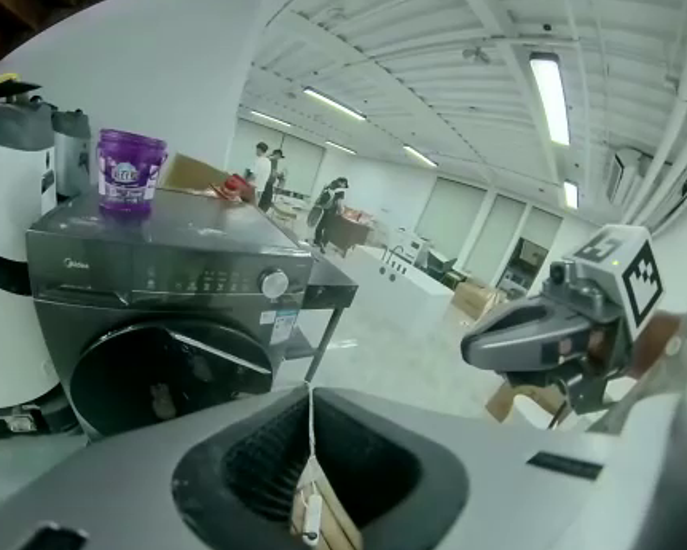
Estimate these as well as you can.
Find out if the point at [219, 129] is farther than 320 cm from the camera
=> No.
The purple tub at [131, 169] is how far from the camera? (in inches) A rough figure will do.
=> 15 in.
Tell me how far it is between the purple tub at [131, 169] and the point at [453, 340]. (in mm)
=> 3658 mm.
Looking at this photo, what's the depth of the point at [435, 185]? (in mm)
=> 5917 mm.
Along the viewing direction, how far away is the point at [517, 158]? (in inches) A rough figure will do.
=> 136 in.
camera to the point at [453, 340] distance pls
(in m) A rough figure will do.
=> 3.22 m.
